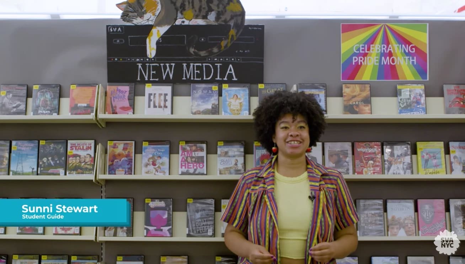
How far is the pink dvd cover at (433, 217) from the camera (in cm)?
305.5
